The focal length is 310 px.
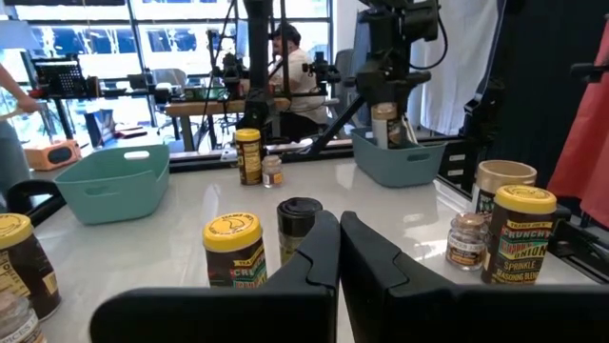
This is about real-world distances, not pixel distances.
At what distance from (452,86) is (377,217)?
306.7cm

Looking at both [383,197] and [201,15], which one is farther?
[201,15]

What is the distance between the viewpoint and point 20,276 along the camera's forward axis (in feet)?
0.959

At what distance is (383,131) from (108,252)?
54.2cm

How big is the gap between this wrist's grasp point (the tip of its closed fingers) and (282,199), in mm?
516

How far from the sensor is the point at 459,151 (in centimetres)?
101.4

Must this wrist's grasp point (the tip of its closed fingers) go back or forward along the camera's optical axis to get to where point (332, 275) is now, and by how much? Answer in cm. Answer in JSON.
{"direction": "back", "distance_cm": 4.6}

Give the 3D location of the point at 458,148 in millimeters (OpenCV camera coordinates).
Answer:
(498, -86, 1011)

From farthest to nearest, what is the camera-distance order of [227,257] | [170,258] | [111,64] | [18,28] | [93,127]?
1. [111,64]
2. [18,28]
3. [93,127]
4. [170,258]
5. [227,257]

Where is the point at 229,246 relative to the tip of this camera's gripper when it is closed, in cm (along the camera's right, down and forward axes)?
(-7.2, 3.8, 13.5)

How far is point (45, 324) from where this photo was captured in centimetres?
32.5

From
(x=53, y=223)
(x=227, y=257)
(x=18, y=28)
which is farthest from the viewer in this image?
(x=18, y=28)

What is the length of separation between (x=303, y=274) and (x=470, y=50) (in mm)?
3465

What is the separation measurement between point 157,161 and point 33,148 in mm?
1553

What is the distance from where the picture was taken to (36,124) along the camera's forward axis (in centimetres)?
284.0

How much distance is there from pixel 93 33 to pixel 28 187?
324.5 centimetres

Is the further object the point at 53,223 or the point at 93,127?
the point at 93,127

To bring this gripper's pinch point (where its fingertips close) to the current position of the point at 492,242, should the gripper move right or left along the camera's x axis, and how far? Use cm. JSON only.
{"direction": "right", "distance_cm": 20.3}

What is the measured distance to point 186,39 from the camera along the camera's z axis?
3.171 m

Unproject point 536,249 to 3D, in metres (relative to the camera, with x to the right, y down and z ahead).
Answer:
(0.243, 0.079, 0.323)

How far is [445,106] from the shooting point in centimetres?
321.4

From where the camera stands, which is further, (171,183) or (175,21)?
(175,21)

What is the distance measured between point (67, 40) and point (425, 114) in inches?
146.73

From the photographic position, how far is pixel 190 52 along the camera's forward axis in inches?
126.52

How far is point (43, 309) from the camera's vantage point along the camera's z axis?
1.056 ft

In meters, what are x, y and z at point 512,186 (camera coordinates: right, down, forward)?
(0.232, 0.014, 0.345)

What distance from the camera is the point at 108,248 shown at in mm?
465
